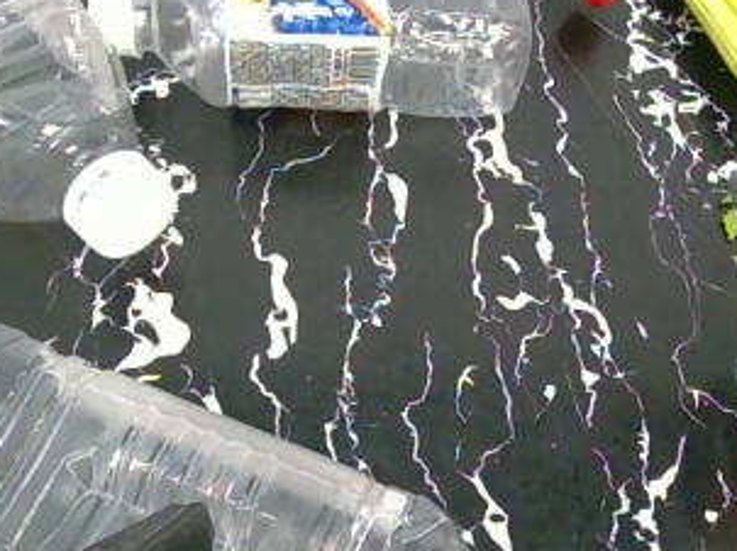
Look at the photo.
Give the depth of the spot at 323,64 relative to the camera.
roughly 0.445 m
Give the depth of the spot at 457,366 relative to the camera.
roughly 0.424 m
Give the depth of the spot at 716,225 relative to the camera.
roughly 0.479 m
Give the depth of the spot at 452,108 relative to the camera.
roughly 0.487 m
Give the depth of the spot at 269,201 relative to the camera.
roughly 0.460 m
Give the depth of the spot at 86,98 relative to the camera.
roughly 0.401 m
